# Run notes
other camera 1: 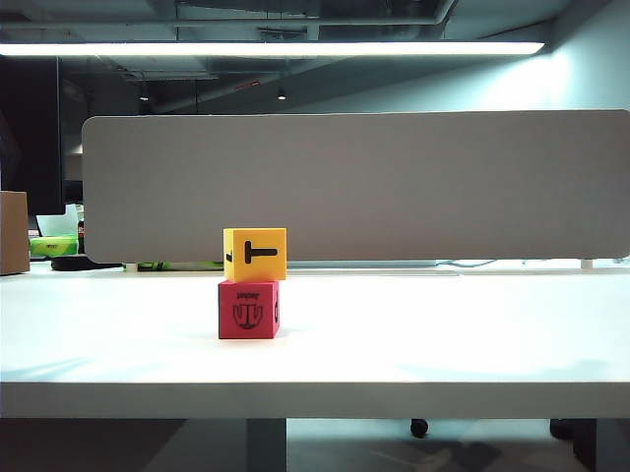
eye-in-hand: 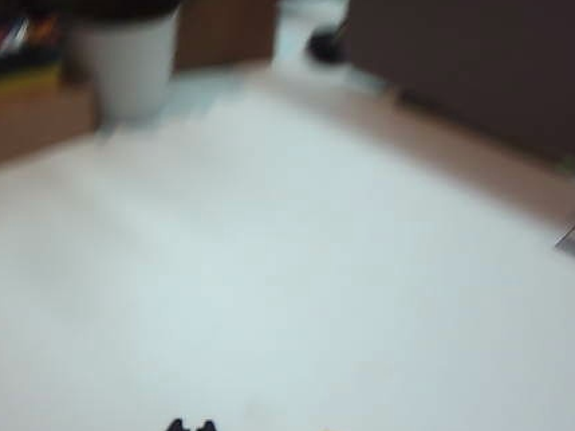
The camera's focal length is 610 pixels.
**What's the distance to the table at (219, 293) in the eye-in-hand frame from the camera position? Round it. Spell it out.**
Twenty-two inches.

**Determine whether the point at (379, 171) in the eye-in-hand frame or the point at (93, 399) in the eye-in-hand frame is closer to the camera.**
The point at (93, 399) in the eye-in-hand frame.

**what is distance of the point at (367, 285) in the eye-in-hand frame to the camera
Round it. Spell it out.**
Twenty-three inches.

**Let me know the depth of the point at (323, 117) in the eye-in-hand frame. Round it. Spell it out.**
Thirty-three inches.

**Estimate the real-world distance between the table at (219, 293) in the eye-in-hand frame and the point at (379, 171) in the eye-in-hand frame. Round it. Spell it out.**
Eleven inches.

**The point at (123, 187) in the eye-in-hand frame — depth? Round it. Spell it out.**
Twenty-seven inches.

